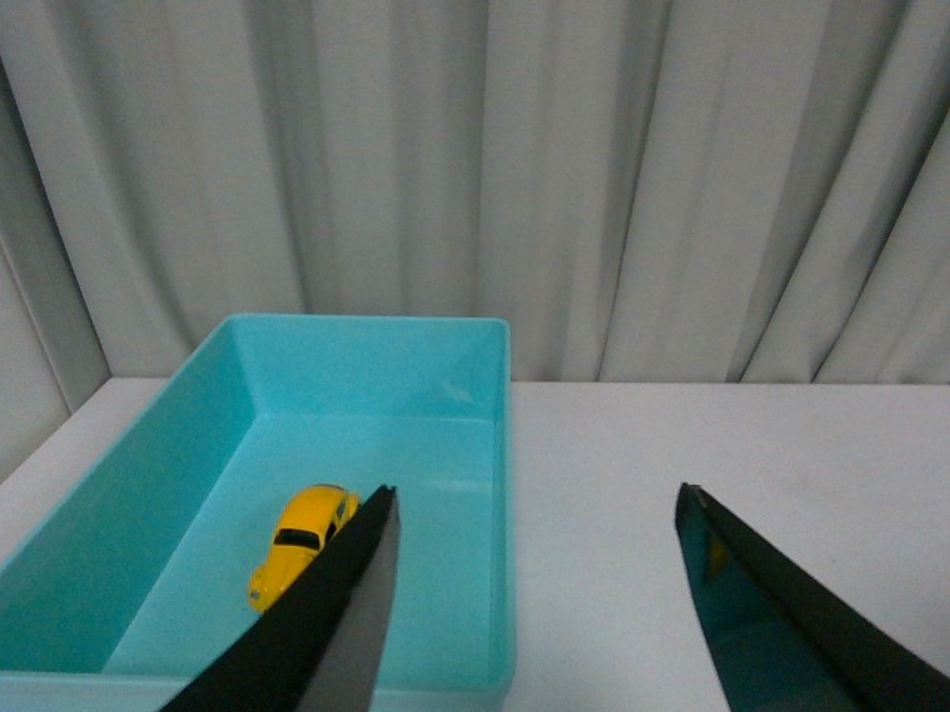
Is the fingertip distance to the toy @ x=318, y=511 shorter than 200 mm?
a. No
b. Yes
a. No
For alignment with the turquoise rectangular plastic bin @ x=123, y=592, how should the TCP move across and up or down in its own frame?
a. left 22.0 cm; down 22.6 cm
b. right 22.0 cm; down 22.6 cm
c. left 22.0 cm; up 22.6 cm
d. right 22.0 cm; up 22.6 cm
a. left 22.0 cm; down 22.6 cm
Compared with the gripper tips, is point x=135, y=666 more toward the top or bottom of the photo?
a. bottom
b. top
a. bottom
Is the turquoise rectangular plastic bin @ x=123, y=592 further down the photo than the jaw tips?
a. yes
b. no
a. yes
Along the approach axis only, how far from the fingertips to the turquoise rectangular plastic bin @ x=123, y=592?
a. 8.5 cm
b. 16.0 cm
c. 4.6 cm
b. 16.0 cm
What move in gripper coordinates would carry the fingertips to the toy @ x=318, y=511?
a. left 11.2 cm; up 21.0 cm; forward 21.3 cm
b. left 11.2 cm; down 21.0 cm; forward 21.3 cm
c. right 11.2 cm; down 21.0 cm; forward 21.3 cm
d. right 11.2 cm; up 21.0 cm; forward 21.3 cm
b. left 11.2 cm; down 21.0 cm; forward 21.3 cm
